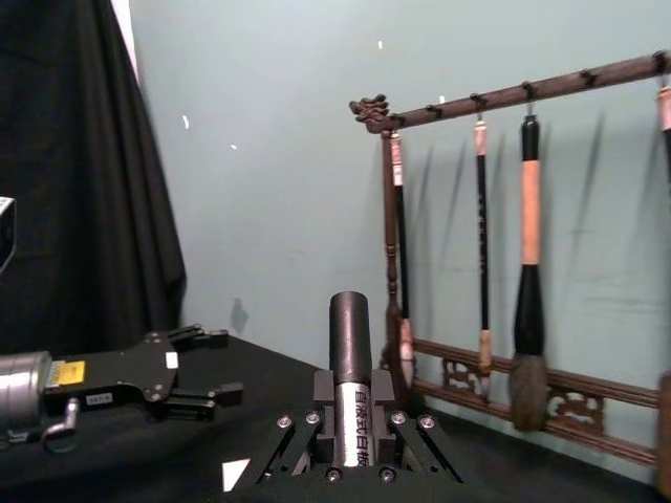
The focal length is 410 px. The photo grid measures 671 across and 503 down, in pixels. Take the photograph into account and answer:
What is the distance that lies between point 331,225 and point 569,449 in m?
0.382

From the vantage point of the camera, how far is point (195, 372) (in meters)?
0.666

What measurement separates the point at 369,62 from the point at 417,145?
0.428ft

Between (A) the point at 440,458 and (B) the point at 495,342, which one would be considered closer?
(A) the point at 440,458

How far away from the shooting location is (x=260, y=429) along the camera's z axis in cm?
47.7

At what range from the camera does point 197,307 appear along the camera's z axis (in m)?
0.946

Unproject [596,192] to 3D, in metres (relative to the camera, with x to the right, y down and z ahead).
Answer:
(0.223, -0.051, 0.348)

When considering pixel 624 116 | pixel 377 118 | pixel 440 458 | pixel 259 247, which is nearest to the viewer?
pixel 440 458

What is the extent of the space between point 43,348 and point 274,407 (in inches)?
24.33

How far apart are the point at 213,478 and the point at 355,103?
40.9 centimetres

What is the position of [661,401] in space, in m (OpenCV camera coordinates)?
(0.229, 0.105, 0.285)

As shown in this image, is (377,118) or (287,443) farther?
(377,118)

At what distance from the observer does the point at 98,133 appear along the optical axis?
0.867 meters

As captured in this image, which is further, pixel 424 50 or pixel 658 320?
pixel 424 50

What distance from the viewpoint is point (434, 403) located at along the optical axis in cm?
49.0

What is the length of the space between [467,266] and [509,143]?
0.438 feet

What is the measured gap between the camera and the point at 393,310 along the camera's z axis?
0.434 metres

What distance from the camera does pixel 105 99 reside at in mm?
876

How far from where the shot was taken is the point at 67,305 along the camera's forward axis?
87.4 centimetres

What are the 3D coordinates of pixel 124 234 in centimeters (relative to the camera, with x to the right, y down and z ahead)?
(-45.3, -3.8, 89.1)

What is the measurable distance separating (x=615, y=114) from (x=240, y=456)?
470 mm

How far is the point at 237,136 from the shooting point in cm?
73.8

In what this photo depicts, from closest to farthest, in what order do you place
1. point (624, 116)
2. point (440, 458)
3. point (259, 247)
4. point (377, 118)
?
point (440, 458) < point (624, 116) < point (377, 118) < point (259, 247)
